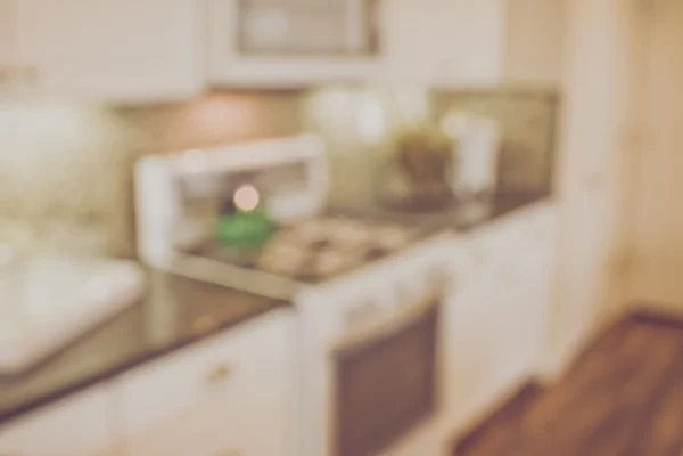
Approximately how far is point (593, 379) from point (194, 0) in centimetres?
251

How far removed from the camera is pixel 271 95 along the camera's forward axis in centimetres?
261

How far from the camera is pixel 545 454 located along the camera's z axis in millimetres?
2775

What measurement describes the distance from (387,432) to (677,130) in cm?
264

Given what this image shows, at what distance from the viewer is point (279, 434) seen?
1929mm

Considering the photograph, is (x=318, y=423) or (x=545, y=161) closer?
(x=318, y=423)

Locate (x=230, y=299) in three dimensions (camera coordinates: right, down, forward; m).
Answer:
(-0.27, 0.17, 1.85)

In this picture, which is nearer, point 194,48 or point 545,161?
point 194,48

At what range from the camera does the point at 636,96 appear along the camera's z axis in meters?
4.01

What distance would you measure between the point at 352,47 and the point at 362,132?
68cm

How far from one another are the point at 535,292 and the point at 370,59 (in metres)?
1.36

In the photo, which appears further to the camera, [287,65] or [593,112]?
[593,112]

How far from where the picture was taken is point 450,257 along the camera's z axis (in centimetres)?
250

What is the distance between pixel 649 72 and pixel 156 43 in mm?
3008

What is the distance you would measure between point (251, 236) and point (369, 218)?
568mm

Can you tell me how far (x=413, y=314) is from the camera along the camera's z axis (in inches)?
89.3

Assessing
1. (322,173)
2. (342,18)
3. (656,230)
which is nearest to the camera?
(342,18)

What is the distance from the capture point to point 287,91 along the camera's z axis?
2.69 meters

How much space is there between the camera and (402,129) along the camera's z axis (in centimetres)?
308

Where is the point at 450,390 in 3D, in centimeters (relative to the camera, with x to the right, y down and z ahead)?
(38, 57, 266)

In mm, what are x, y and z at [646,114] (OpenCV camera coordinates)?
(1627, -605, 4031)

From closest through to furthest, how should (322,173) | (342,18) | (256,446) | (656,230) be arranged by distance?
(256,446)
(342,18)
(322,173)
(656,230)

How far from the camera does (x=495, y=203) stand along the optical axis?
3023mm
